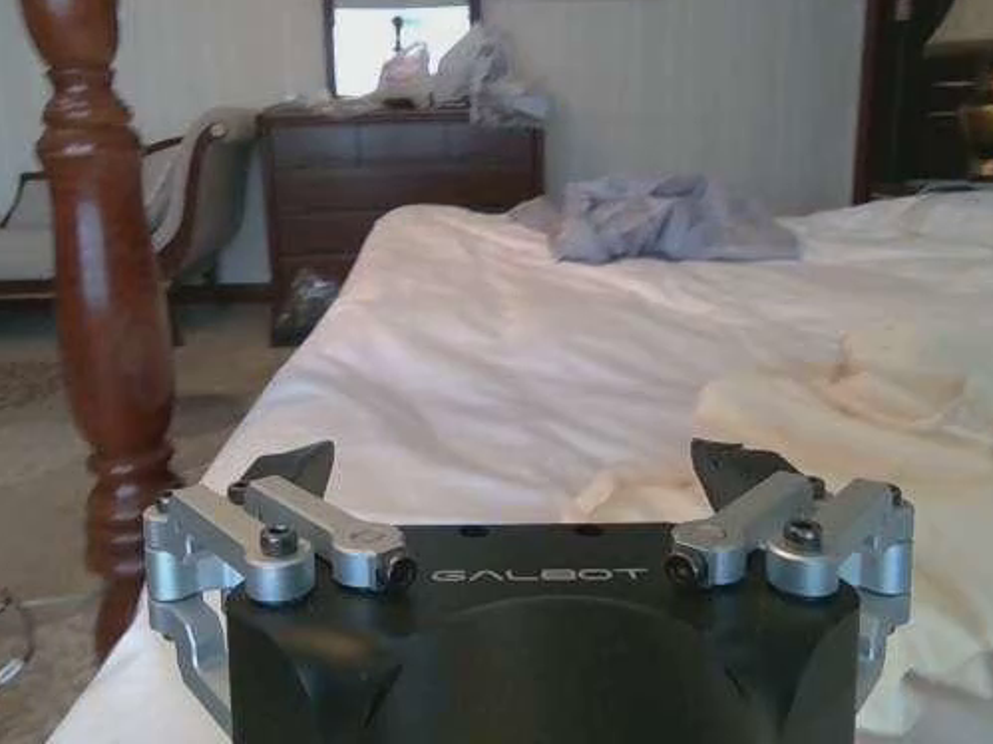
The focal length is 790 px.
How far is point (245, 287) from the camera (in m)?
3.73
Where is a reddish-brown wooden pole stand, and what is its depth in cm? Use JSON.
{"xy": [114, 317], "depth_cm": 69.1}
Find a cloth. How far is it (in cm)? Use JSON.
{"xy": [613, 217], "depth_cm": 122.7}
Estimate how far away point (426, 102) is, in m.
3.32
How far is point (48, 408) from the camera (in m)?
2.39
